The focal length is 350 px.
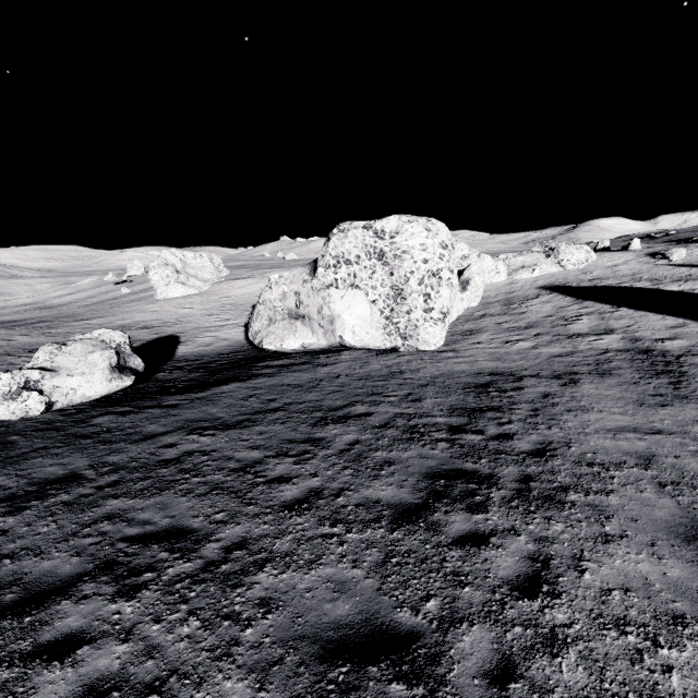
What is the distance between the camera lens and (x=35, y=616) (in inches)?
186

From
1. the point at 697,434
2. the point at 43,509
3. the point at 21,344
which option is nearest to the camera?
the point at 43,509

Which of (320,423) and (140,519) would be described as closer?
(140,519)

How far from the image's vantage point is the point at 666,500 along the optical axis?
6527 mm

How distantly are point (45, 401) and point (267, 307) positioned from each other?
12.7 m

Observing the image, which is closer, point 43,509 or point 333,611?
point 333,611

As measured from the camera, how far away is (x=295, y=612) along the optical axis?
4.63m

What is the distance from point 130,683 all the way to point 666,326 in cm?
2525

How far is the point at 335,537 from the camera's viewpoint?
5.98 metres

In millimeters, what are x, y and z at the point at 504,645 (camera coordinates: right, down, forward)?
(1828, 3483, 4105)

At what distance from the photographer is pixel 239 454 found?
29.9ft

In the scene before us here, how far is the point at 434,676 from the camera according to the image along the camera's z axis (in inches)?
150

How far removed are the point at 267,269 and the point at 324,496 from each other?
66613 millimetres

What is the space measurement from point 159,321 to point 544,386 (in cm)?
4207

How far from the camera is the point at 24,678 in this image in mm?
3971

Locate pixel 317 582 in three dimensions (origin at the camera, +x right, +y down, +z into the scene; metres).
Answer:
(-0.45, 3.40, 5.07)

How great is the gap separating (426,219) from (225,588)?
60.8 feet

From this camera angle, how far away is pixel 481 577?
16.5ft

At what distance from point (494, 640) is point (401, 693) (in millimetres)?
1281

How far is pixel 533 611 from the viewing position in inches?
177

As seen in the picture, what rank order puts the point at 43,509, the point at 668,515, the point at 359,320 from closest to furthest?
1. the point at 668,515
2. the point at 43,509
3. the point at 359,320

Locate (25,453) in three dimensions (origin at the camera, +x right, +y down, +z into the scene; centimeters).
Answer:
(-914, 294, 986)

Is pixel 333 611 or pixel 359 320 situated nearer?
pixel 333 611
